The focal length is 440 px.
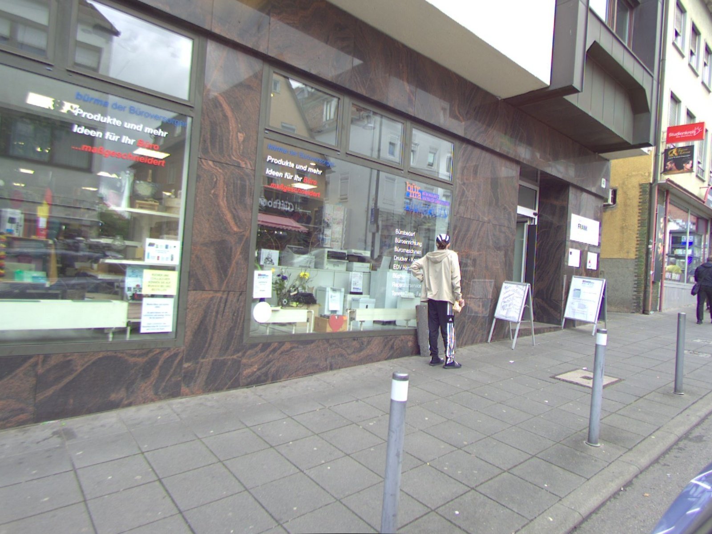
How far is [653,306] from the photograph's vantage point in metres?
12.3

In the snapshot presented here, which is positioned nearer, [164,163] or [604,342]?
[164,163]

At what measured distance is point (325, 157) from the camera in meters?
4.98

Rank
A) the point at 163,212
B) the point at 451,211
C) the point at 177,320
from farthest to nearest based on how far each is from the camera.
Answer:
the point at 451,211
the point at 163,212
the point at 177,320

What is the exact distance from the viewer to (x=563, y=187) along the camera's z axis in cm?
929

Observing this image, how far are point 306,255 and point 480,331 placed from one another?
3135 millimetres

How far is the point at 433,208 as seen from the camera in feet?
20.9

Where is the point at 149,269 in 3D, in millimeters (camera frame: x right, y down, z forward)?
(-2081, 22, 4421)

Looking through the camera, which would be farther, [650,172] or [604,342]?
[650,172]

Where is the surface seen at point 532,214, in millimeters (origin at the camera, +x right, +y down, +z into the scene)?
(3869, -1113, 9735)

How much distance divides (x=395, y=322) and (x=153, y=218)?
371 cm

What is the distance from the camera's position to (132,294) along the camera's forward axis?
417 centimetres

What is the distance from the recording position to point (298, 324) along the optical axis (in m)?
5.86

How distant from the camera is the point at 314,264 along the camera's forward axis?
22.1ft

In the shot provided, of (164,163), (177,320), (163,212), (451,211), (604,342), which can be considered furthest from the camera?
(604,342)

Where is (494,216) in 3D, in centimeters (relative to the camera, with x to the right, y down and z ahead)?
(230, -80, 736)

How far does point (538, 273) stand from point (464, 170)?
13.0ft

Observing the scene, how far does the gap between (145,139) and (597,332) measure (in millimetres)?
8544

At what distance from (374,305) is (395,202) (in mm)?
3323

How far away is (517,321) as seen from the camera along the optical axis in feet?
28.7

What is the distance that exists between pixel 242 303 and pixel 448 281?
2660 millimetres

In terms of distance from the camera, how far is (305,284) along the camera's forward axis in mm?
6322

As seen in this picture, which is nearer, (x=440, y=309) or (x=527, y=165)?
(x=440, y=309)
